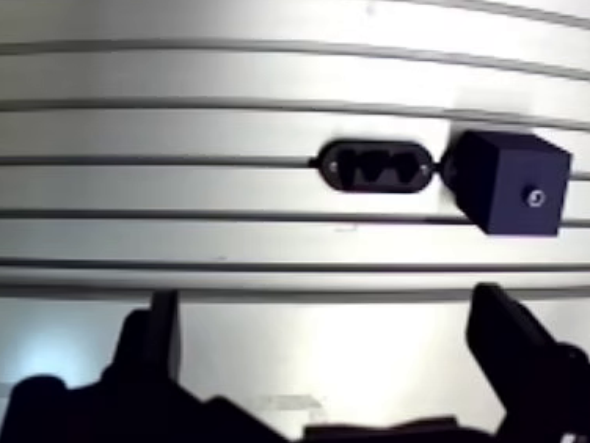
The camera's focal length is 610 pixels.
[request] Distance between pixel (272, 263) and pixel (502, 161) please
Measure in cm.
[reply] About 22.6 cm
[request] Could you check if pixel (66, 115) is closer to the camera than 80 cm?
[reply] Yep
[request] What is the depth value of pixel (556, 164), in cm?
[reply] About 47.8 cm
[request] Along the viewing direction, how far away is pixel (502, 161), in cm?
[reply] About 47.0 cm
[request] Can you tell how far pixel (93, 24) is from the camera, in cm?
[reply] About 45.8 cm
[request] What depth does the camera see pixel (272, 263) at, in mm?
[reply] About 552 mm
